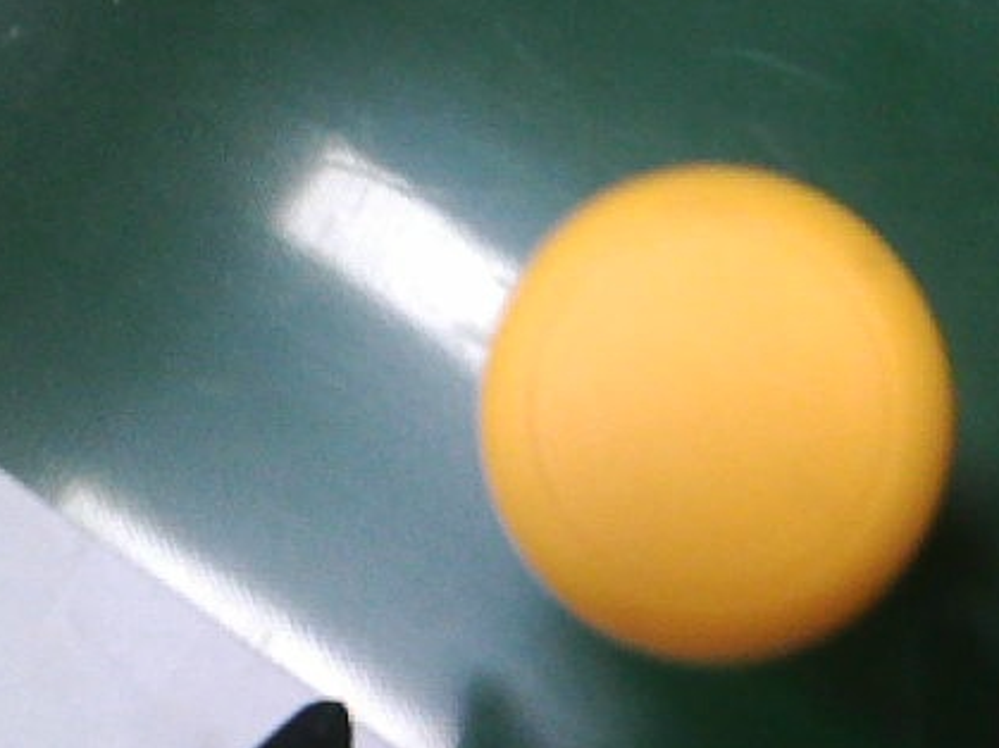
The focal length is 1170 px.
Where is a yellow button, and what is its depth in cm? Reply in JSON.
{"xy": [716, 389], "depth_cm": 8.9}
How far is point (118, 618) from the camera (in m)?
0.24
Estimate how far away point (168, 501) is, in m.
0.17
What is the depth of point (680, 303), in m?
0.09
